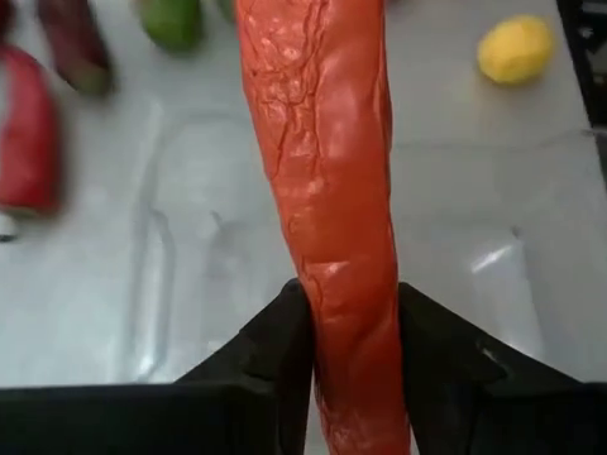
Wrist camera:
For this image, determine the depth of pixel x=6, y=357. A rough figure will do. 24 centimeters
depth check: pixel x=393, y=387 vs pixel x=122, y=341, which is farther pixel x=122, y=341
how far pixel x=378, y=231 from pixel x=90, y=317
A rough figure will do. 23 centimeters
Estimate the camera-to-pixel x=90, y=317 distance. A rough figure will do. 25 centimeters
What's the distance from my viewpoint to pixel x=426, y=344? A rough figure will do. 8 centimeters
